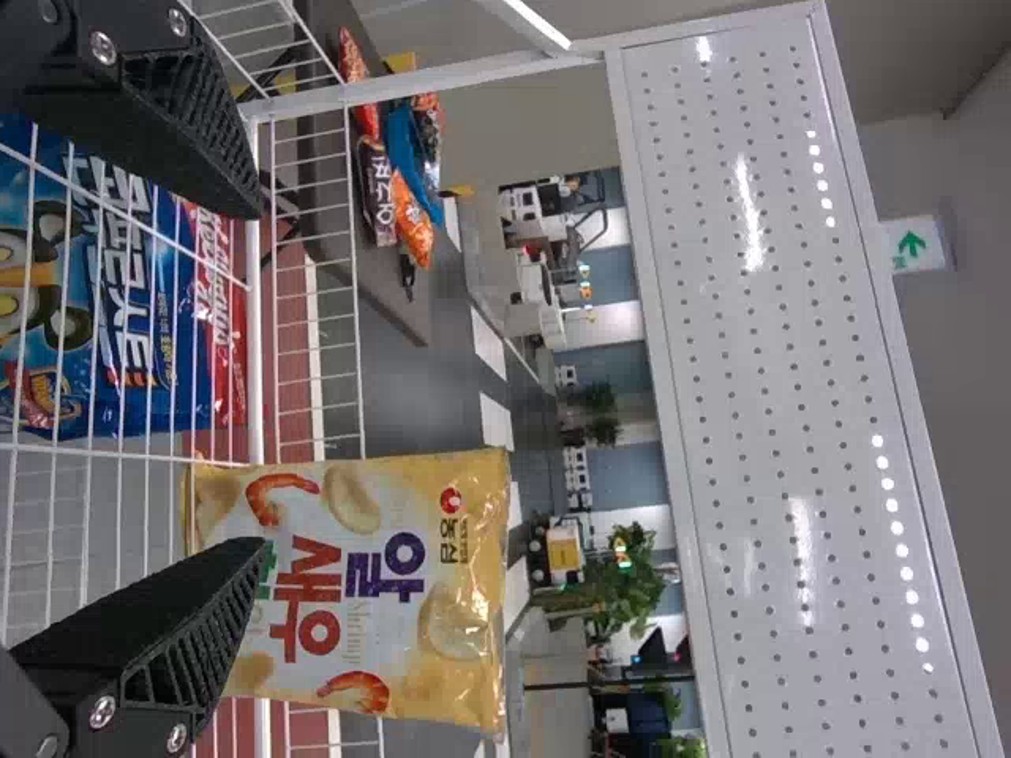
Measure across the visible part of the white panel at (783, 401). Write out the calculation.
True size: about 19.2 cm
Opposite edges: (660, 429), (913, 373)
Apparent size = sqrt((913 - 660)^2 + (429 - 373)^2) = 259 px
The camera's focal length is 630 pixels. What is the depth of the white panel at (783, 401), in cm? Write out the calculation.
Distance = focal length * true size / apparent size = 630 * 19.2 / 259 = 46.7 cm
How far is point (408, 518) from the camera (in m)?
0.420
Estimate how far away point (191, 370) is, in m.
0.504
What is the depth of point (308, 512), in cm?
42.5
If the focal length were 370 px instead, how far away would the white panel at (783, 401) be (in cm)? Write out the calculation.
Distance = focal length * true size / apparent size = 370 * 19.2 / 259 = 27.4 cm
